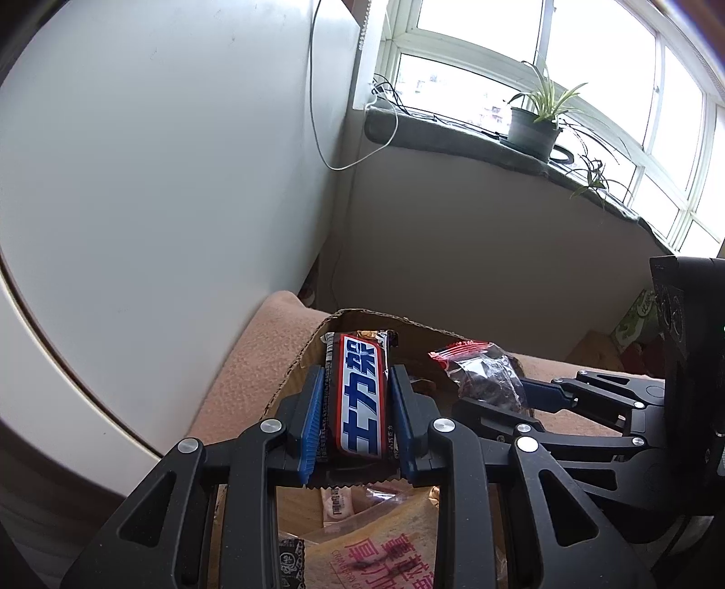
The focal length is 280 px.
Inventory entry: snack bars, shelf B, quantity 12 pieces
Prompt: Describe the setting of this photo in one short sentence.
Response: It is an indoor spot beside large windows, with an open cardboard box on a pinkish-brown covered surface.

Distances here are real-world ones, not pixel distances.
Prompt: If I drew a straight line from pixel (412, 210) to pixel (351, 453), how long would it be?
Response: 61.1 centimetres

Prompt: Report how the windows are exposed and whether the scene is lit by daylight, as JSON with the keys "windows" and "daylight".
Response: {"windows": "overexposed", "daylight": true}

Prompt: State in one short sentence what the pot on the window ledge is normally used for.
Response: It is normally used for holding soil and growing a plant.

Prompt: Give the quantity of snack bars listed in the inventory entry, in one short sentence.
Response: The inventory entry lists 12 pieces.

